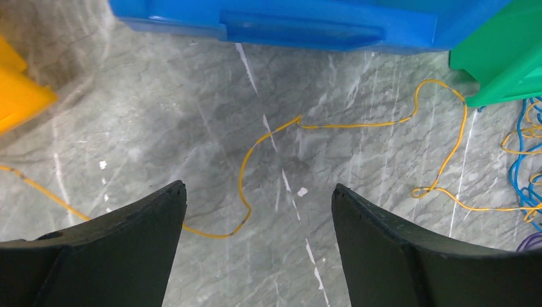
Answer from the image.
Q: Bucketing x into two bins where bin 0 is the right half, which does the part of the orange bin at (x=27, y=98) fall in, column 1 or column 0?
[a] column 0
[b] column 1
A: [b] column 1
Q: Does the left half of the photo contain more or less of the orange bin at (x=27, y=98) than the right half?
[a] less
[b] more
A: [b] more
